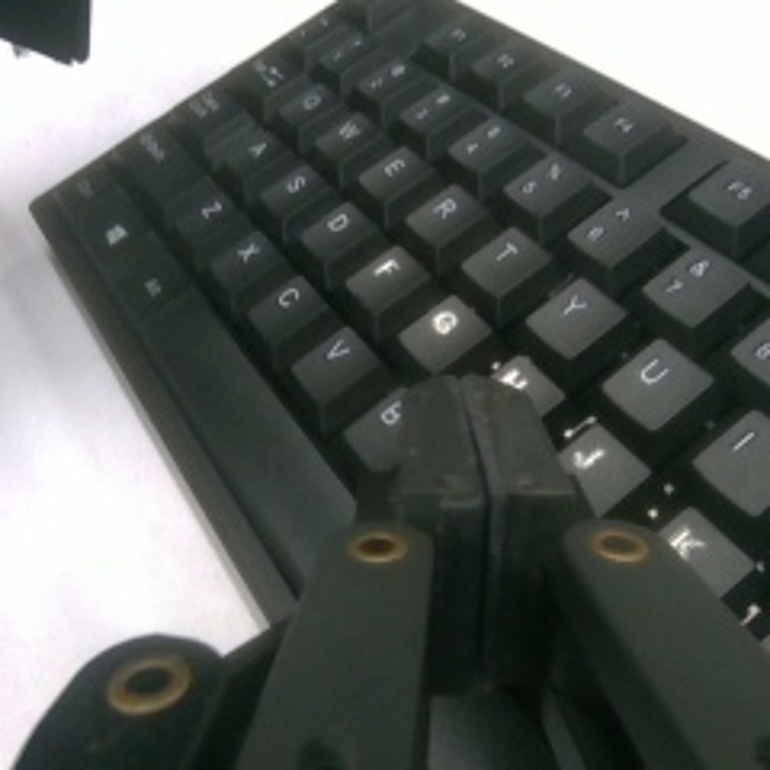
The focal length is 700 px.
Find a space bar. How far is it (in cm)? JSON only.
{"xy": [296, 502], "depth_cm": 12.2}
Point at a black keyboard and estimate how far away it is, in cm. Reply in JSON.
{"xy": [415, 210], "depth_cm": 15.2}
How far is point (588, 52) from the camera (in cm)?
19.6
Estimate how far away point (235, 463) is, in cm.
12.9
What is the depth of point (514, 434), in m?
0.086
